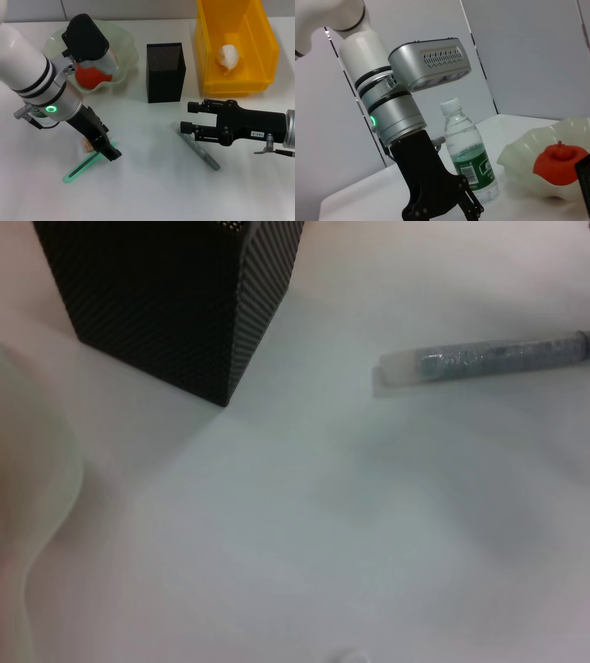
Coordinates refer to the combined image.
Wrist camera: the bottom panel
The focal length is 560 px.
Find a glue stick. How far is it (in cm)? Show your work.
Position in the image: (489, 359)
Endpoints: (480, 342), (485, 375)
Apparent size = √((485 − 480)² + (375 − 342)²) = 33 px
Actual size ≈ 1.6 cm
Distance = focal length × actual size ÷ apparent size = 560 × 1.6 ÷ 33 = 27.2 cm
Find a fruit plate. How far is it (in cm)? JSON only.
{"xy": [27, 498], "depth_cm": 19.6}
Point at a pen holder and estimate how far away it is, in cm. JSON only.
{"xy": [176, 304], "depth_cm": 18.5}
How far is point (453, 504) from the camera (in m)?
0.240
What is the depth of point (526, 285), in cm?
28.7
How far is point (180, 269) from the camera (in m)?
0.167
